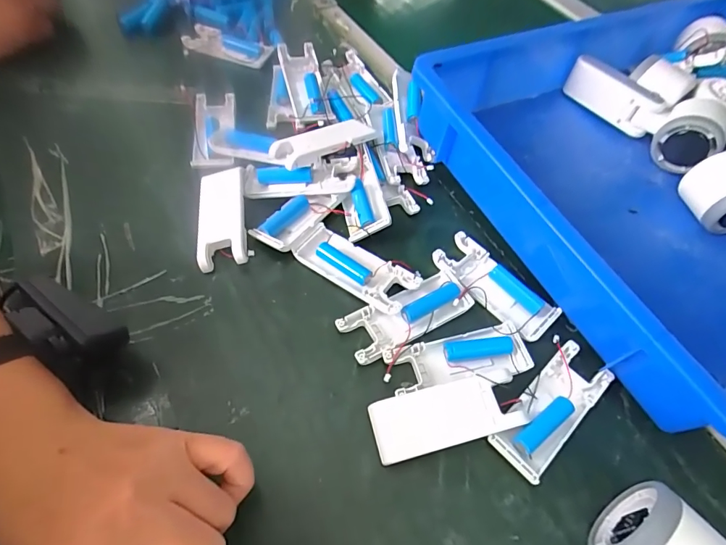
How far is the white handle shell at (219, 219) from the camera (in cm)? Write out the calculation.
Edges: (205, 175), (211, 272)
Physical size ≈ 8.3 cm
Size in the image = √((211 − 205)² + (272 − 175)²) = 97 px
Focal length ≈ 430 px
Depth = focal length × physical size ÷ size in the image = 430 × 8.3 ÷ 97 = 36.8 cm
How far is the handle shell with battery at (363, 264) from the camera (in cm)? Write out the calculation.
Edges: (291, 250), (401, 307)
Physical size ≈ 10.1 cm
Size in the image = √((401 − 291)² + (307 − 250)²) = 124 px
Depth = focal length × physical size ÷ size in the image = 430 × 10.1 ÷ 124 = 35.0 cm
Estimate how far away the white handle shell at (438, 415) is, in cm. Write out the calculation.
Edges: (378, 454), (523, 412)
Physical size ≈ 10.1 cm
Size in the image = √((523 − 378)² + (454 − 412)²) = 151 px
Depth = focal length × physical size ÷ size in the image = 430 × 10.1 ÷ 151 = 28.8 cm
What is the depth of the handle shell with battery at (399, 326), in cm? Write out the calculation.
Edges: (355, 357), (472, 298)
Physical size ≈ 10.2 cm
Size in the image = √((472 − 355)² + (357 − 298)²) = 131 px
Depth = focal length × physical size ÷ size in the image = 430 × 10.2 ÷ 131 = 33.5 cm
